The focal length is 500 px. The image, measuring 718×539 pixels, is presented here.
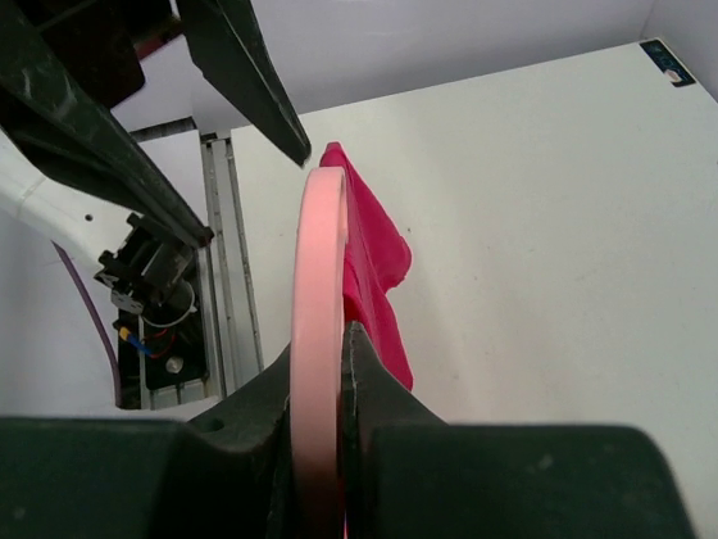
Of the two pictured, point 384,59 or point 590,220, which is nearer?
point 590,220

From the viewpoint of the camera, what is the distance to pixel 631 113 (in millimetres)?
731

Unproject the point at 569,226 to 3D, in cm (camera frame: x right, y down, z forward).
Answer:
(26.8, -5.4, 63.7)

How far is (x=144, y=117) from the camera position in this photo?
753 mm

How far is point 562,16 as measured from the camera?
0.778 metres

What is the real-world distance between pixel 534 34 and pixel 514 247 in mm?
393

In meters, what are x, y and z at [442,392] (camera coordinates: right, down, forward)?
(0.090, 0.132, 0.538)

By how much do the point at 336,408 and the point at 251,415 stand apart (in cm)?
1.3

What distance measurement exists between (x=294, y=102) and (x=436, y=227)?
0.327m

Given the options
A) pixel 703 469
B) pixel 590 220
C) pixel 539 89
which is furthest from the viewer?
pixel 539 89

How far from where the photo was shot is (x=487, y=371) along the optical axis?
0.547 meters

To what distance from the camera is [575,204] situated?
0.655 m

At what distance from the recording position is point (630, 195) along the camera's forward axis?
0.656 m

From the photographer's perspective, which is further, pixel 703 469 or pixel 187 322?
pixel 187 322

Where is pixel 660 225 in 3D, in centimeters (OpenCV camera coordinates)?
(38.0, -5.6, 62.9)

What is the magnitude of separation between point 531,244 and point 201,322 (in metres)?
0.414

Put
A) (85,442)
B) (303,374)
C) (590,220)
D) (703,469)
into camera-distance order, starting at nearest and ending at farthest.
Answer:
(85,442)
(303,374)
(703,469)
(590,220)

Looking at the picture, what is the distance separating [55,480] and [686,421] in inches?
23.90

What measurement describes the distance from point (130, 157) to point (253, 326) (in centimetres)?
44.4

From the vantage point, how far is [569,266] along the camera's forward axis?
608mm

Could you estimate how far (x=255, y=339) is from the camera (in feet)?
1.936

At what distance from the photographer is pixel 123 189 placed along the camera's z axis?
0.608 feet

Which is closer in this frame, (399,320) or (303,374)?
(303,374)
